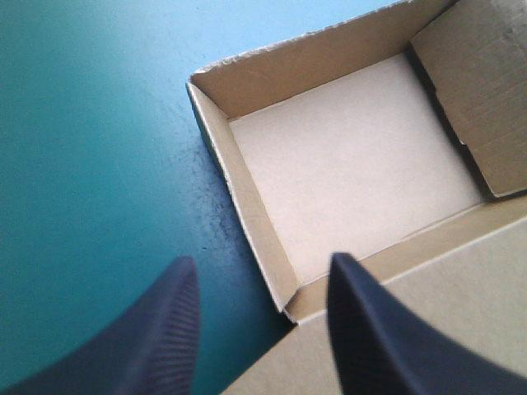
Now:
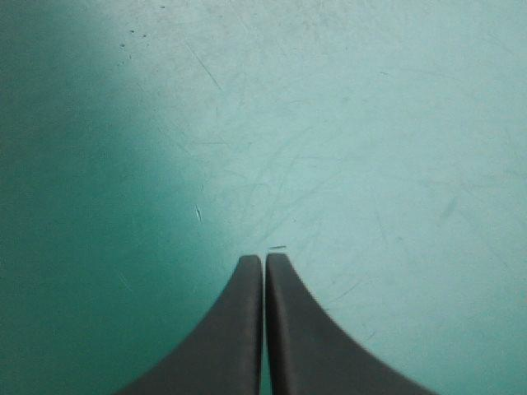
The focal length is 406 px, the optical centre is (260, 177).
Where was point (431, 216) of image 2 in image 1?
out of view
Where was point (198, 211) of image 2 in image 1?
out of view
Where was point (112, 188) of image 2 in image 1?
out of view
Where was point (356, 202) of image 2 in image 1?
out of view
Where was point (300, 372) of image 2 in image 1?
on the gripper
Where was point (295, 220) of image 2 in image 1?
out of view
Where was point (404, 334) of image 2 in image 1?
out of view
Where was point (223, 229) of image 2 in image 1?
out of view
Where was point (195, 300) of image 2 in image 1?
out of view
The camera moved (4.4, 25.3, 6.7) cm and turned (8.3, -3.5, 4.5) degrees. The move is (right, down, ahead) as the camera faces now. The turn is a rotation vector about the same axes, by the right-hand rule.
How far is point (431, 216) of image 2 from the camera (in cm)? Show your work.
Same point in image 1: out of view, so can't triangulate
Depth ≈ 22.9 cm
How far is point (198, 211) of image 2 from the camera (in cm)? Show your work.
Same point in image 1: out of view, so can't triangulate
Depth ≈ 23.4 cm
